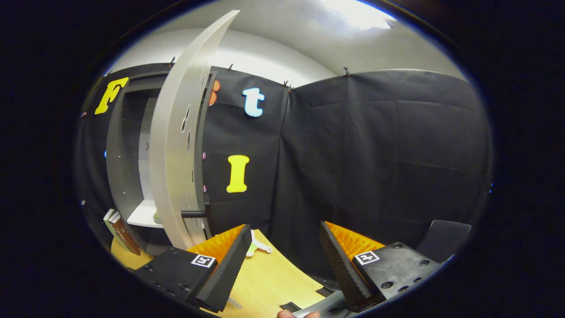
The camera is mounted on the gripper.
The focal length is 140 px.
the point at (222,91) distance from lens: 861 mm.
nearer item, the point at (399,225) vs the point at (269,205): The point at (399,225).
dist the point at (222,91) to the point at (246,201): 983 mm.
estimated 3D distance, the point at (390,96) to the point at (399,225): 832 mm.
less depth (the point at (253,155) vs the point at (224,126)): The point at (224,126).
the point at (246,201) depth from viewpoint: 1085 mm.
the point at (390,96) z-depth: 580 mm.
